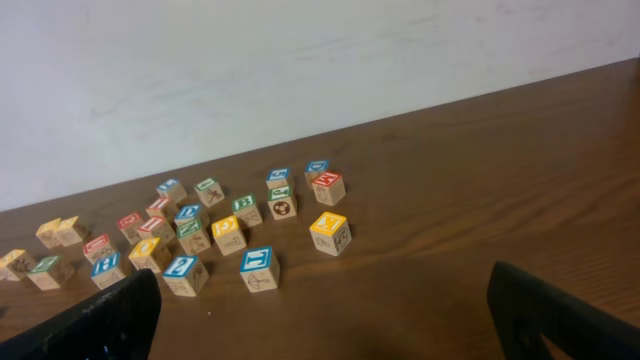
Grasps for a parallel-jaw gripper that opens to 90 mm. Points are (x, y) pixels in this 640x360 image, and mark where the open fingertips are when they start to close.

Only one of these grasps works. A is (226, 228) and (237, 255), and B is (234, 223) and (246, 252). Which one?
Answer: A

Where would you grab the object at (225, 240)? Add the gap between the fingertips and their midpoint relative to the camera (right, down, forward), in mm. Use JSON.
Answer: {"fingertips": [[211, 249], [252, 231]], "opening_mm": 52, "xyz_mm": [-102, 75, 393]}

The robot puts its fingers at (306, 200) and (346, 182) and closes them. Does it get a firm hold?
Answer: Yes

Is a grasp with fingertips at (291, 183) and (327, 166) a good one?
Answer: No

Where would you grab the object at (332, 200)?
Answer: [[300, 182], [354, 192]]

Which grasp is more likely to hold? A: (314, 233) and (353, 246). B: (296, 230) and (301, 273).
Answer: A

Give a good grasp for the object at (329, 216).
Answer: [[304, 250], [363, 234]]

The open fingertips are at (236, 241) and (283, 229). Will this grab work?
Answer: No

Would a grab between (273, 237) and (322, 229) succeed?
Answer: No

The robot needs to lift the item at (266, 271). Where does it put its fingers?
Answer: [[242, 284], [284, 278]]

